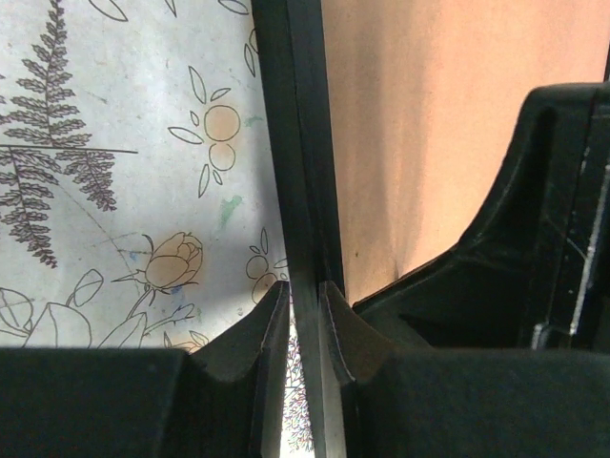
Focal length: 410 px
**Question:** Please report the distance between the lens and pixel column 260, row 193. A rough figure will do.
**Answer:** 140 millimetres

**Question:** Taking depth into account, what's the distance between pixel column 374, row 204 and pixel column 1, row 135? A rough figure will do.
**Answer:** 126 millimetres

**Question:** Compute the depth of pixel column 422, row 167 in camera coordinates. A rough figure will do.
**Answer:** 194 millimetres

**Question:** Distance between pixel column 143, row 50 and pixel column 362, row 217 please
A rough figure will do.
**Answer:** 99 millimetres

